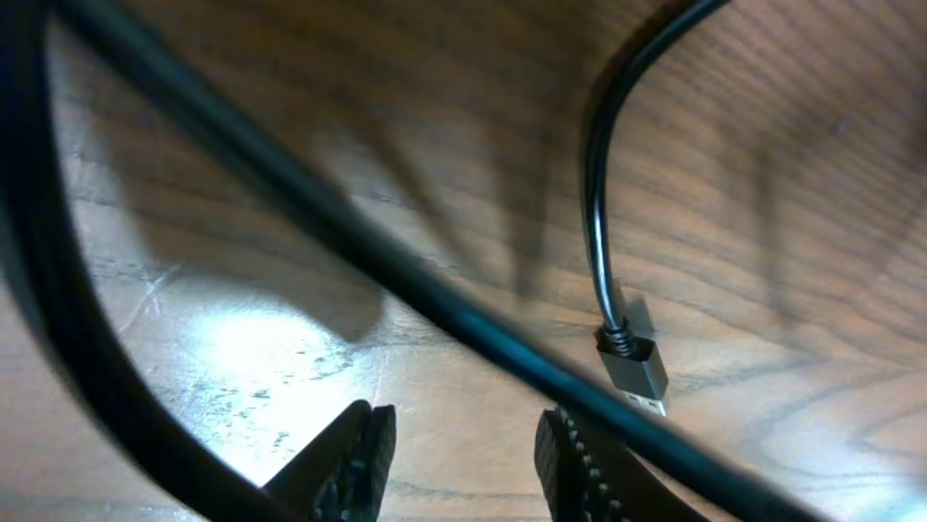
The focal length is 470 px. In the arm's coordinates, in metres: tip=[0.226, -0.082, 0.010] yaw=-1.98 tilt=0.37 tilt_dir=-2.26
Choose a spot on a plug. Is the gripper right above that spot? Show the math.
Plug: at (629, 353)
Spot straight below the gripper: (431, 354)
Gap right in the picture ≈ 0.051 m
Gap up in the picture ≈ -0.007 m
Picture right, in the arm's axes = (cos(yaw), sin(yaw)) = (cos(-1.98), sin(-1.98)) = (-0.398, -0.917)
Picture up, in the arm's axes = (-sin(yaw), cos(yaw)) = (0.917, -0.398)
Move = gap right · picture right + gap up · picture up = 0.051 · (-0.398, -0.917) + (-0.007) · (0.917, -0.398) = (-0.027, -0.044) m
Goal = tip + move = (0.226, -0.082) + (-0.027, -0.044) = (0.199, -0.126) m
Length of the move = √((-0.027)² + (-0.044)²) = 0.052 m
Lined up (within 0.02 m)? 0.052 ≥ 0.02, so no
